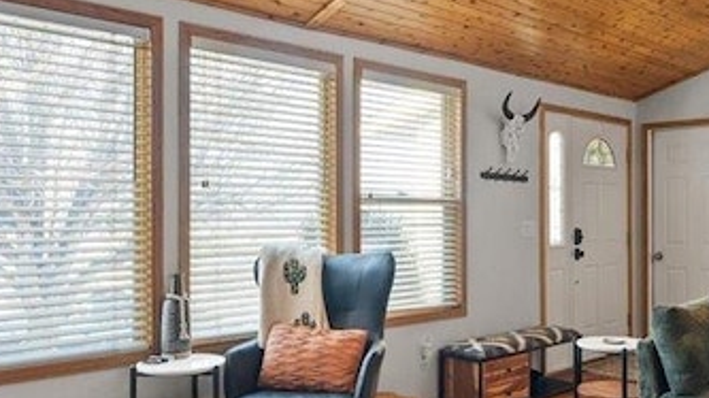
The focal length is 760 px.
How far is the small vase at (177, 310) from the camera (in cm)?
341.4
